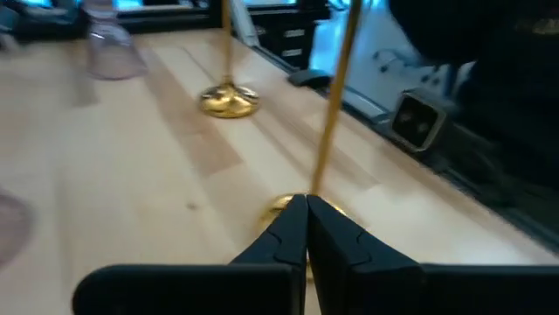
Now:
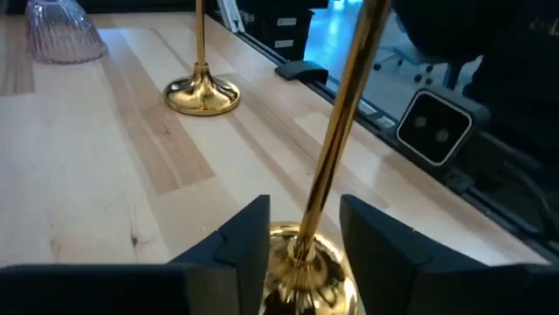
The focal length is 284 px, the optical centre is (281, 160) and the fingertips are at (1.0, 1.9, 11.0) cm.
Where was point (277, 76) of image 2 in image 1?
[289, 84]
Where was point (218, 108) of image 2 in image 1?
[241, 111]
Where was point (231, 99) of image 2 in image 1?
[252, 103]
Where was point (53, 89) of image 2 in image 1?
[111, 100]
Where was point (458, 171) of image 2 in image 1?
[437, 156]
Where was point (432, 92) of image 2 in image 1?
[415, 93]
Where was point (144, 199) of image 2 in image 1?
[194, 180]
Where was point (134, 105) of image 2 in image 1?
[175, 111]
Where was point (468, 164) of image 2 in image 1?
[445, 150]
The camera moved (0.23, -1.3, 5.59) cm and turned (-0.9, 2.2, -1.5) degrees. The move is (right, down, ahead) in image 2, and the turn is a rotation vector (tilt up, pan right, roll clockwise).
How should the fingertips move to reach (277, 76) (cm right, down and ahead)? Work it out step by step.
Same point in image 1: (289, 84)
Lens distortion: small
Corrected for the turn = (289, 84) rotated by (0.9, -2.2, 1.5) degrees = (280, 79)
Disparity in x = 280 - 277 = 3 px, too small to triangulate
Estimated depth ≈ 32.0 cm
Right of the camera = (x - centre x) * depth / focal length = (277 - 281) * 32.0 / 284 = -0.5 cm
Down from the camera = (y - centre y) * depth / focal length = (76 - 160) * 32.0 / 284 = -9.5 cm
Offset = (right, down, depth) - fingertips = (-0.5, -9.5, 32.0) - (1.0, 1.9, 11.0) = (-1.5, -11.4, 21.0) cm
Would closing now pinch that exact spot? no
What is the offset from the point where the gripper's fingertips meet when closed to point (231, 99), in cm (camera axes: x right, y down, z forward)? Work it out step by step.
Same point in image 1: (252, 103)
Lens distortion: small
Corrected for the turn = (252, 103) rotated by (0.9, -2.2, 1.5) degrees = (242, 97)
Disparity in x = 242 - 231 = 11 px
Pixels from centre = 242 - 281 = -39 px
Depth = (focal length * move right - pixels from centre * move ahead) / disparity = (284 * 0.23 - (-39) * 5.59) / 11 = (65.32 - (-218.01)) / 11 = 283.33 / 11 = 25.8 cm
Right of the camera = (x - centre x) * depth / focal length = (231 - 281) * 25.8 / 284 = -4.5 cm
Down from the camera = (y - centre y) * depth / focal length = (99 - 160) * 25.8 / 284 = -5.5 cm
Offset = (right, down, depth) - fingertips = (-4.5, -5.5, 25.8) - (1.0, 1.9, 11.0) = (-5.5, -7.4, 14.8) cm
Would closing now pinch that exact spot? no
